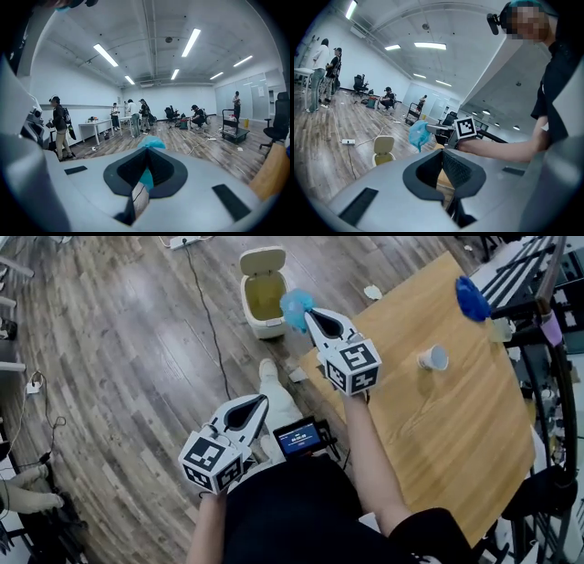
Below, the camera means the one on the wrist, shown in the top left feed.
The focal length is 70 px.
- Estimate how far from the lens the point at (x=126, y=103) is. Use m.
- Depth: 5.751 meters.
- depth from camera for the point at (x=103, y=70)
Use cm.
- Looks like 294.5 centimeters.
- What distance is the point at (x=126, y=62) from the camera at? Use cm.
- Approximately 286.6 centimeters.
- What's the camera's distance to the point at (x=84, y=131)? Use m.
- Around 2.150 meters.
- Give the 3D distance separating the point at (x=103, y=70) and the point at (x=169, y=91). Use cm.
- Somewhere around 475.1 centimeters.
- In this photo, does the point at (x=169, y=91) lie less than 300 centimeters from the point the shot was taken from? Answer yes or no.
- No
